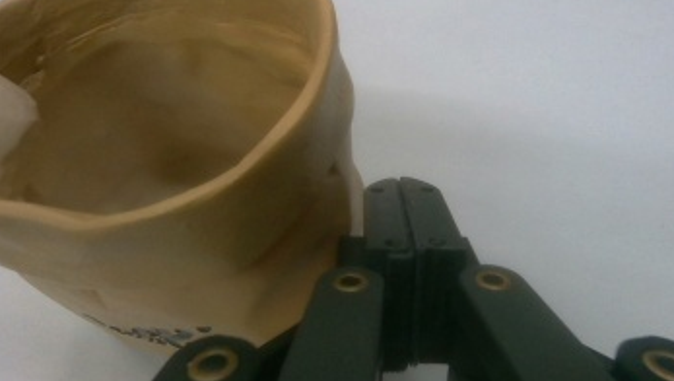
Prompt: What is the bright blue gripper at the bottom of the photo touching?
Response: The gripper is black, not blue; it's beside a container.

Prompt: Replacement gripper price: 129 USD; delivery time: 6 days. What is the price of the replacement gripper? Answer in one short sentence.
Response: The replacement gripper costs 129 USD.

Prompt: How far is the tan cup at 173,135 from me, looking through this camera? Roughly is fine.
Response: 13cm

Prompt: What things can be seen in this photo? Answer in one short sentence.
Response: A tan cup-like container with something pale at its left edge and a black gripper are seen on a white surface.

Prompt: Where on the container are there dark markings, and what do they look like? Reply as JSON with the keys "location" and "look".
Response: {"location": "lower outer side", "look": "dark, blurry marks like writing"}

